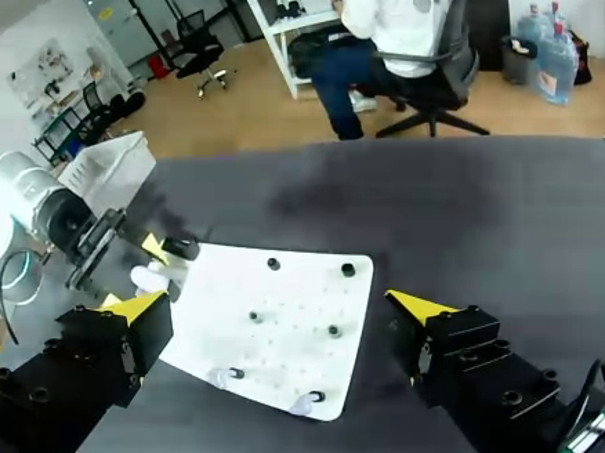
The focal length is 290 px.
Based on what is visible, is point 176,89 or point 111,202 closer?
point 111,202

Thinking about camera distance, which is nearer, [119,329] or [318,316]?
[119,329]

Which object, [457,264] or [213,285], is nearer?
[457,264]

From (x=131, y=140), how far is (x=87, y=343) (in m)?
0.617

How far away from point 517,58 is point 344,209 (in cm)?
183.2

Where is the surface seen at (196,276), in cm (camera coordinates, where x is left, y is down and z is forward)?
(12.7, 6.4, 33.8)

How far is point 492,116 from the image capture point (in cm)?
127.7

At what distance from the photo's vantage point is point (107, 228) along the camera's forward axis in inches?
12.28

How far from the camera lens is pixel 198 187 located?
45.8cm

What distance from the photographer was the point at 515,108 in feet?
4.073

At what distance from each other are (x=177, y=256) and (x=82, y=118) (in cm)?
405.8

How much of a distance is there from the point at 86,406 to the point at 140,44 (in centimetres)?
528.7

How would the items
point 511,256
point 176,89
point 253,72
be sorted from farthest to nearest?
point 176,89
point 253,72
point 511,256

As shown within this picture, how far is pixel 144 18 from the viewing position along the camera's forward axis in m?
3.165

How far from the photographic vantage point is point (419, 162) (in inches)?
13.09

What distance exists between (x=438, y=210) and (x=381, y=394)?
0.191 m

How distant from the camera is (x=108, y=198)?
1.525 ft

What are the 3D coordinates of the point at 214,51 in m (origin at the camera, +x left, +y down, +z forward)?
(0.893, -1.782, 2.520)

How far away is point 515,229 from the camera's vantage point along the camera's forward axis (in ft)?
0.787

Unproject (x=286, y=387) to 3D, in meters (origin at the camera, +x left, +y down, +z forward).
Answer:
(0.012, 0.144, 0.232)

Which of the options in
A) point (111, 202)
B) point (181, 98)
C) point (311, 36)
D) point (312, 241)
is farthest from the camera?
point (181, 98)

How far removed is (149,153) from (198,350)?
450mm

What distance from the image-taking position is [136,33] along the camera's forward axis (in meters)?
3.373
